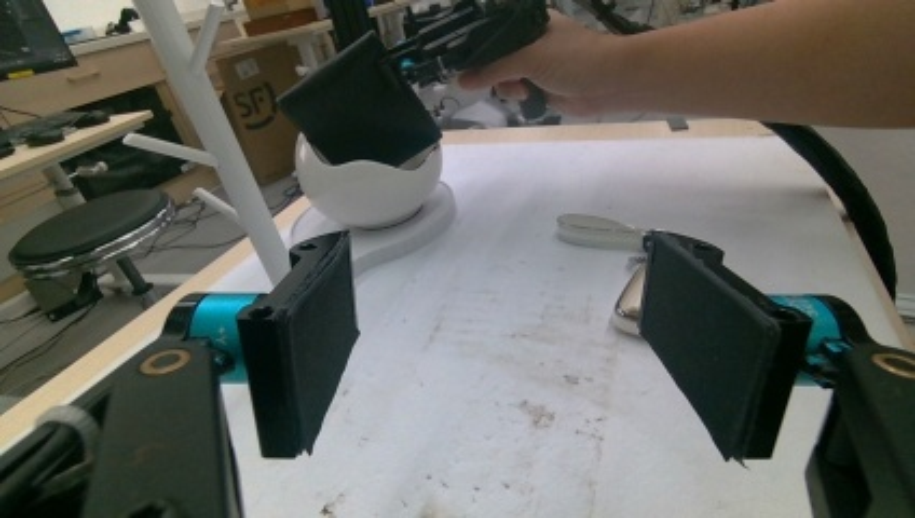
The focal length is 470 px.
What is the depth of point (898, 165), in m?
1.501
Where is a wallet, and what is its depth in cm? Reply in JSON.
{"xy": [357, 102], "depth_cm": 37.9}
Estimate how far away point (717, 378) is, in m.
0.081
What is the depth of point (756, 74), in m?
0.312
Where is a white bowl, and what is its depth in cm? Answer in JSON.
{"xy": [370, 186], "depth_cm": 38.8}
